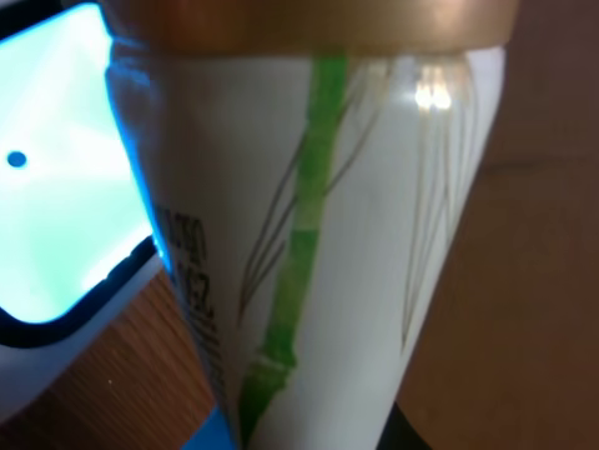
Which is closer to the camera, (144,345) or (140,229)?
(140,229)

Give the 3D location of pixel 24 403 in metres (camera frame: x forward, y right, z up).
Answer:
(0.107, -0.073, -0.047)

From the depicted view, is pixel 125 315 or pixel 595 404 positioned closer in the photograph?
pixel 125 315

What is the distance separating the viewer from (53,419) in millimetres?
170

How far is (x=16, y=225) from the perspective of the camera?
10.2cm

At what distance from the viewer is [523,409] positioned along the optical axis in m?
0.265

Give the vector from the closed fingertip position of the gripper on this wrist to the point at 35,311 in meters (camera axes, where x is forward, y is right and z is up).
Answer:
(0.010, -0.070, 0.012)

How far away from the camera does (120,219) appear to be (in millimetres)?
121

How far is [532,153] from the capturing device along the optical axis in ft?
0.580

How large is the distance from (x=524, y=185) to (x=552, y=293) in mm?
69

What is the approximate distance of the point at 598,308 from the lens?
21.0 cm

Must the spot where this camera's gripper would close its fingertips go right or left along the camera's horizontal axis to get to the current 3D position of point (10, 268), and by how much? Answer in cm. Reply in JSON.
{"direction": "left", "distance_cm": 7.3}

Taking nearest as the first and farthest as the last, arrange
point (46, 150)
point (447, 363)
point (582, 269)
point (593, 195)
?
point (46, 150)
point (593, 195)
point (582, 269)
point (447, 363)

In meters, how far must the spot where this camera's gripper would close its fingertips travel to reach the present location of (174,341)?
0.158

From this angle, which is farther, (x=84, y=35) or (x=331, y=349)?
(x=84, y=35)

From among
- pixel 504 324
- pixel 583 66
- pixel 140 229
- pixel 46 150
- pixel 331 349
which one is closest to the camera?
pixel 331 349

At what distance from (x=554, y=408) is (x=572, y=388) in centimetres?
2.0

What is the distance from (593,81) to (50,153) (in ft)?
0.623

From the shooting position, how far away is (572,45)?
0.150m

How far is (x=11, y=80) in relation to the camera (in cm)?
9.7

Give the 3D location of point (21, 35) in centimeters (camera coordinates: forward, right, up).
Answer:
(9.7, -6.7, 4.5)

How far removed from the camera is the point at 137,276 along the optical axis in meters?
0.126

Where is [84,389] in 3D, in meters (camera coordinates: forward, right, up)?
(0.183, -0.097, -0.074)

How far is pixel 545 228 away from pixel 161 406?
21.9 cm

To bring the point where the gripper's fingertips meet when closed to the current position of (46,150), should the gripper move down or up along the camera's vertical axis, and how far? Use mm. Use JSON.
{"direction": "up", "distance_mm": 54}

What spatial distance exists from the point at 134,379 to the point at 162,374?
0.061ft

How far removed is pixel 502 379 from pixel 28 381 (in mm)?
259
